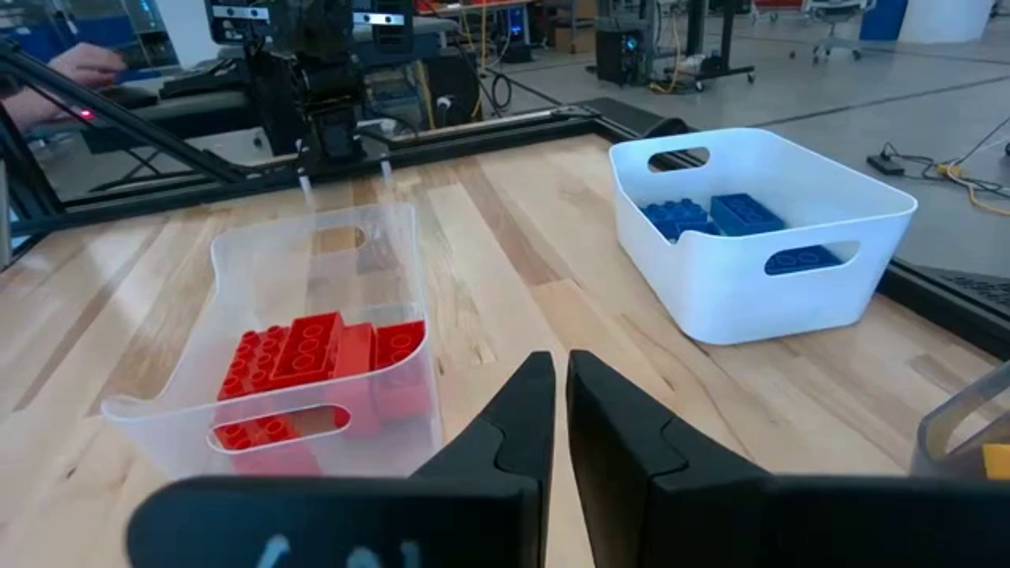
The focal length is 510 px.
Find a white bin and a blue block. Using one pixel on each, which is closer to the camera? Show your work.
White bin: at (731, 305), depth ≈ 30.7 cm
Blue block: at (742, 215), depth ≈ 41.5 cm
Depths: 30.7 < 41.5
Closer: white bin
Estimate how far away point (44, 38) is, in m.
4.275
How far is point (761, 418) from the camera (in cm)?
27.1
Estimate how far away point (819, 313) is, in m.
0.319
